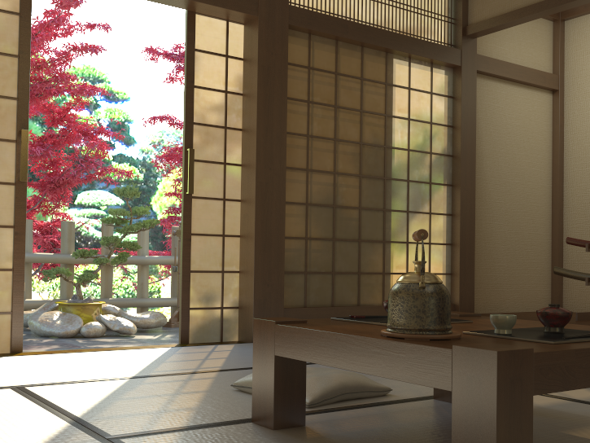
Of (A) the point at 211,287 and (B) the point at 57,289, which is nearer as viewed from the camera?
(A) the point at 211,287

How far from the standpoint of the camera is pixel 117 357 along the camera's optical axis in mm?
3947

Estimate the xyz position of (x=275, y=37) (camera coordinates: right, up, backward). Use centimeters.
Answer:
(-14, 127, -505)

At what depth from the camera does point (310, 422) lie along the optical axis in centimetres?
243

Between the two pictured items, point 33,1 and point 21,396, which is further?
point 33,1

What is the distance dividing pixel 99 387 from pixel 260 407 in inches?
37.6

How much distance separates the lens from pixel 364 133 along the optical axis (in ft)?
18.5

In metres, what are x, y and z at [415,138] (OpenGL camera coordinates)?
(0.98, 0.67, -5.96)

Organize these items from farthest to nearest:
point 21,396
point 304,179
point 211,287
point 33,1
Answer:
point 33,1 > point 304,179 > point 211,287 > point 21,396

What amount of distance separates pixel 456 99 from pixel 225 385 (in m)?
3.92

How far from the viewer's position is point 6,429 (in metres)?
2.21

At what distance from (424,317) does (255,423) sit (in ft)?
2.54

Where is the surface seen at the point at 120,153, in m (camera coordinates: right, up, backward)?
(-2.67, 1.04, -10.97)

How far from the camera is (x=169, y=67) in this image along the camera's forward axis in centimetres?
1135

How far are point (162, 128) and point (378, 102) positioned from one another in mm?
6186

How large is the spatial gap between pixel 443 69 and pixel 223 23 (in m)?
2.09

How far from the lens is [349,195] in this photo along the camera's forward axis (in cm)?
552

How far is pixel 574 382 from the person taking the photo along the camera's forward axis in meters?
1.78

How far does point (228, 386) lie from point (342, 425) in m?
0.83

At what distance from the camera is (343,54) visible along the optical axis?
18.1 ft

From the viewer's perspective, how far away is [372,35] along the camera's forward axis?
560 cm

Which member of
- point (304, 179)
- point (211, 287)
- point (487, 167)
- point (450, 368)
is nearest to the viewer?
point (450, 368)

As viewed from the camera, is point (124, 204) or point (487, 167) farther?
point (124, 204)
